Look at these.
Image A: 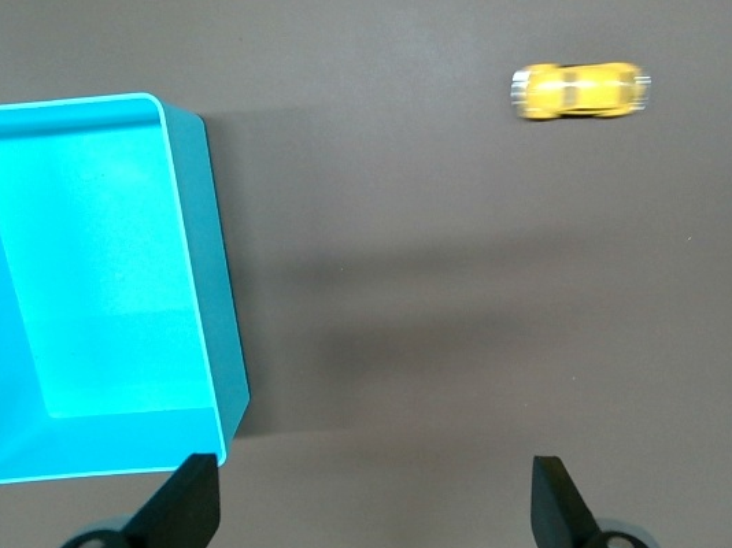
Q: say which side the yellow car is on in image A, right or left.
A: right
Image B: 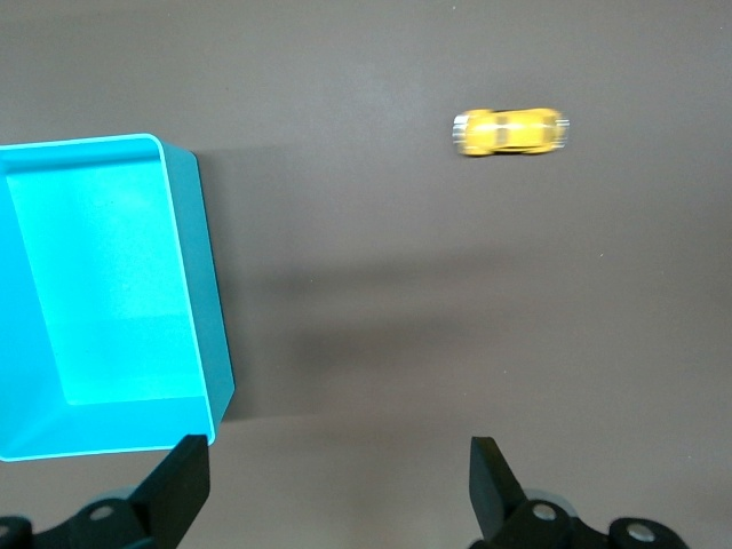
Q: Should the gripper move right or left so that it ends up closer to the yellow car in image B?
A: right
